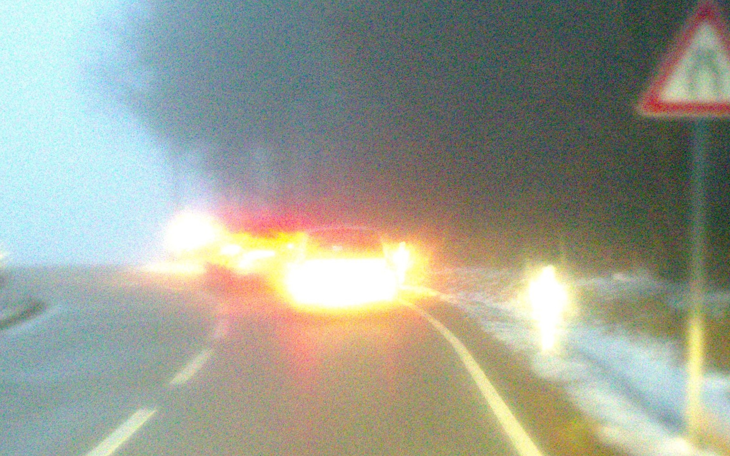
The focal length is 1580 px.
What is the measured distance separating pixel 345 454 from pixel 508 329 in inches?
381

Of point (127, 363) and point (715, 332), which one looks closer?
point (127, 363)

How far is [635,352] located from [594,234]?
1746 cm

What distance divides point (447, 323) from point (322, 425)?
10765mm

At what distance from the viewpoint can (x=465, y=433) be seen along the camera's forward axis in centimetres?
1120

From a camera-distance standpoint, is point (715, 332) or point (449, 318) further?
point (449, 318)

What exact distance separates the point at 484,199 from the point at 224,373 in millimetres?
29306

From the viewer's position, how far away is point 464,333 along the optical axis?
20034 millimetres

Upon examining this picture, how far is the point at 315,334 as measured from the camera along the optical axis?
22.0 meters

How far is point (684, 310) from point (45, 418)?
12896 mm

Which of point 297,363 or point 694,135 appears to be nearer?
point 694,135

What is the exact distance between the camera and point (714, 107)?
9800 mm

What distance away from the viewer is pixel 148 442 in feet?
36.3

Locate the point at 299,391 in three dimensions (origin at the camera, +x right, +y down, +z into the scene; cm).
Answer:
(-58, 144, 1401)

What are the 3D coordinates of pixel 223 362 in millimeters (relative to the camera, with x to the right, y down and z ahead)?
(-1538, 1451, 17087)

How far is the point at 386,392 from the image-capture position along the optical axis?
13942 millimetres

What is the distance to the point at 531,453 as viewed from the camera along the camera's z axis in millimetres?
10366

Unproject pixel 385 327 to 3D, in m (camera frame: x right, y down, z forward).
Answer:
(0.29, 1.41, 22.33)

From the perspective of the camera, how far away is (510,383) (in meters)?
14.1

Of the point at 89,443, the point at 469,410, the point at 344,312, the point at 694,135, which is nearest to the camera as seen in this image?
the point at 694,135

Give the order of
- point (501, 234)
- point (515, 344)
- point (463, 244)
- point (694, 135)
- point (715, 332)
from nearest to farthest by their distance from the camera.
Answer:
point (694, 135) → point (515, 344) → point (715, 332) → point (501, 234) → point (463, 244)

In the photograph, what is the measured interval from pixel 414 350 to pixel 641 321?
6.58 m

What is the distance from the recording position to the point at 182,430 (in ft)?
37.8
